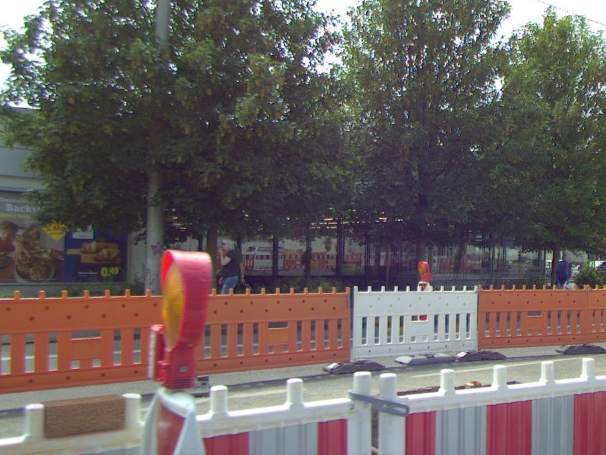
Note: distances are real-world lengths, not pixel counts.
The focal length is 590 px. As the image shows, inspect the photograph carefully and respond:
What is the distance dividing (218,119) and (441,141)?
7154 millimetres

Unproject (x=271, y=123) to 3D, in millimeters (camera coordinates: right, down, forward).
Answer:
(-590, -2072, 12859)

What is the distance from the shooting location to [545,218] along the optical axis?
64.3ft

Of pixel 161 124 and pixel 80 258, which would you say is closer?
pixel 161 124

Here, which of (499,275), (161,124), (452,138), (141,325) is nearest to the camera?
(141,325)

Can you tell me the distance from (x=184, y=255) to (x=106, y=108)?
21462mm

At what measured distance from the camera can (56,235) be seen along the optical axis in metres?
18.4

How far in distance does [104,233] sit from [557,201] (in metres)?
14.3

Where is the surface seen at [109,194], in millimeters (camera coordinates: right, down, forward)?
(-4191, -674, 14263)

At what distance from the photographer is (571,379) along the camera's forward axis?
7039 mm

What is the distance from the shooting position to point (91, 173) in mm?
13373

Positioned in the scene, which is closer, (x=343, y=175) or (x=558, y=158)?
(x=343, y=175)

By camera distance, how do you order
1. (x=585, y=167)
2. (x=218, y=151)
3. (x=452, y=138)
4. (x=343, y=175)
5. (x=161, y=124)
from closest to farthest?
(x=218, y=151) → (x=161, y=124) → (x=452, y=138) → (x=343, y=175) → (x=585, y=167)

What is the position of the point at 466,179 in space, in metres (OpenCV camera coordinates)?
(4.39, -1.27, 15.47)

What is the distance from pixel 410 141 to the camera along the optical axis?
15.2 m

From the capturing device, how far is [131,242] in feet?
63.7

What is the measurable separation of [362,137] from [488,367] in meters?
7.59

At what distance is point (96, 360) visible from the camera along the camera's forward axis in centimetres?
679

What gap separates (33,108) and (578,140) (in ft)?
48.5

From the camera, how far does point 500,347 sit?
903 cm

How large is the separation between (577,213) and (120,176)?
1404cm

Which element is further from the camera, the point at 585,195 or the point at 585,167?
the point at 585,195

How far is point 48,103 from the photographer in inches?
557
